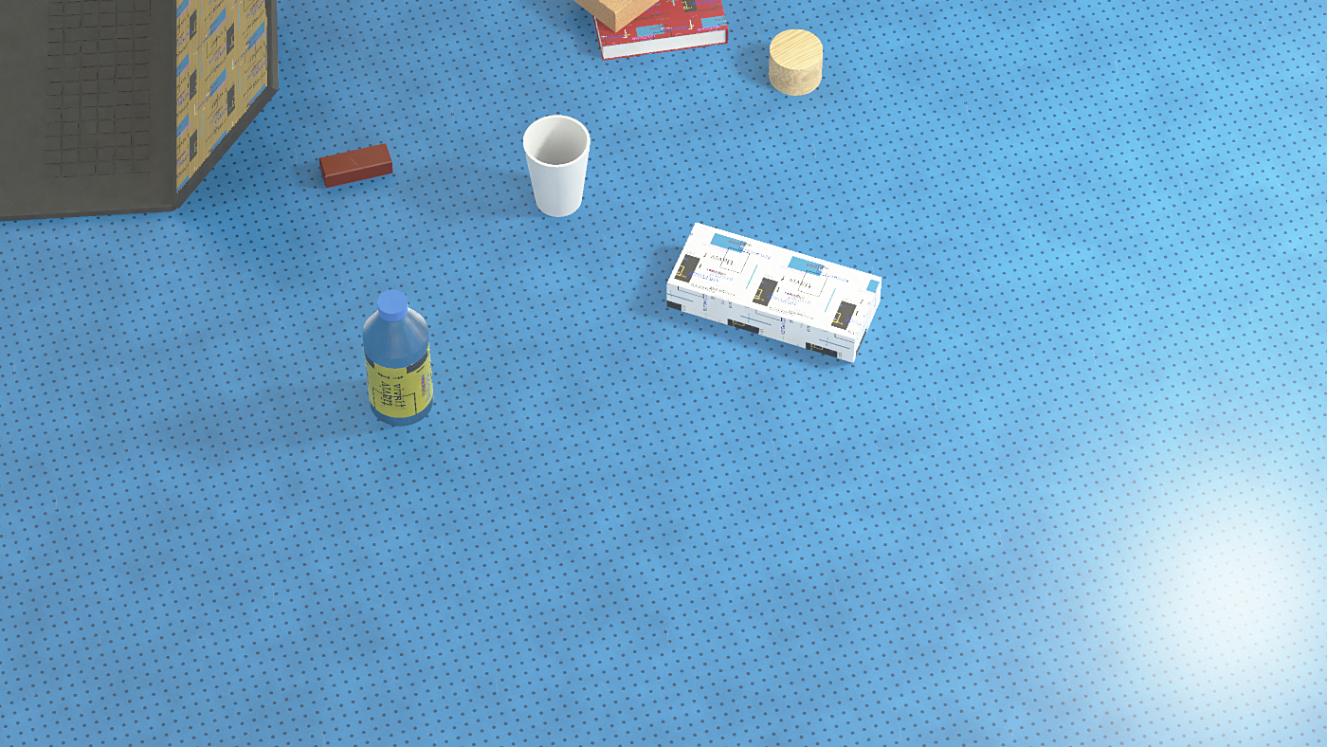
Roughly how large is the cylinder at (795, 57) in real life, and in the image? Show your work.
True size ≈ 7.1 cm
Endpoints: (795, 29), (795, 95)
Size in pixels = 95 - 29 = 66 px
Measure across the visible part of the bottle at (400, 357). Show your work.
True size ≈ 6.5 cm
Endpoints: (365, 361), (430, 354)
Size in pixels = sqrt((430 - 365)^2 + (361 - 354)^2) = 65 px
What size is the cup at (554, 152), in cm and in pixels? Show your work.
True size ≈ 10.6 cm
Endpoints: (547, 214), (559, 115)
Size in pixels = sqrt((559 - 547)^2 + (214 - 115)^2) = 100 px
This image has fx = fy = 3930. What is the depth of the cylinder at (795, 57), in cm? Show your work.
Distance from the camera = focal length * true size / size in pixels = 3930 * 7.1 / 66 = 422.8 cm
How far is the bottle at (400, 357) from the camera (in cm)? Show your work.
Distance from the camera = focal length * true size / size in pixels = 3930 * 6.5 / 65 = 393.0 cm
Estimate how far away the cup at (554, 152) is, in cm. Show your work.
Distance from the camera = focal length * true size / size in pixels = 3930 * 10.6 / 100 = 416.6 cm
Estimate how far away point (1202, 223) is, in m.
4.155
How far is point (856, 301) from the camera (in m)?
4.040
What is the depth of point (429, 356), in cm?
395.6
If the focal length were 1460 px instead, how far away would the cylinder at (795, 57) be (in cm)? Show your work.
Distance from the camera = focal length * true size / size in pixels = 1460 * 7.1 / 66 = 157.1 cm
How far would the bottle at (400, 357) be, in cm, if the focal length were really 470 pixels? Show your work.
Distance from the camera = focal length * true size / size in pixels = 470 * 6.5 / 65 = 47.0 cm
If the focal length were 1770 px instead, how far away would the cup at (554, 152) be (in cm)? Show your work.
Distance from the camera = focal length * true size / size in pixels = 1770 * 10.6 / 100 = 187.6 cm
